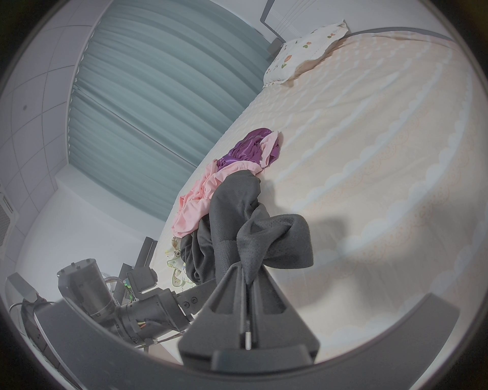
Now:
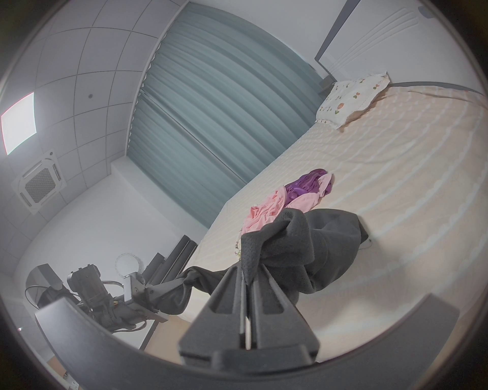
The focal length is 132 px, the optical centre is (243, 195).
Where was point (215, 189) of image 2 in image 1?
[167, 180]
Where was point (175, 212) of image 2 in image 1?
[131, 215]
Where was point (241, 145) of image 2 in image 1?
[184, 125]
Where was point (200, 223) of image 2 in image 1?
[158, 219]
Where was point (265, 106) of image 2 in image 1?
[206, 77]
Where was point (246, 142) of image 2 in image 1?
[190, 121]
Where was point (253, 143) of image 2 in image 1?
[197, 121]
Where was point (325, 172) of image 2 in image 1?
[270, 132]
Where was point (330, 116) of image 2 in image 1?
[276, 74]
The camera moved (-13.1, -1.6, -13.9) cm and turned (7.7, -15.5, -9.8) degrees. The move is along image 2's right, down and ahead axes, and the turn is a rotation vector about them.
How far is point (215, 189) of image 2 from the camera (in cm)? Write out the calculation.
Same point in image 1: (167, 180)
Lens distortion: too large to triangulate
Depth by eye ~ 229.9 cm
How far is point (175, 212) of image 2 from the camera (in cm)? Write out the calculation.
Same point in image 1: (131, 215)
Lens distortion: too large to triangulate
Depth by eye ~ 268.7 cm
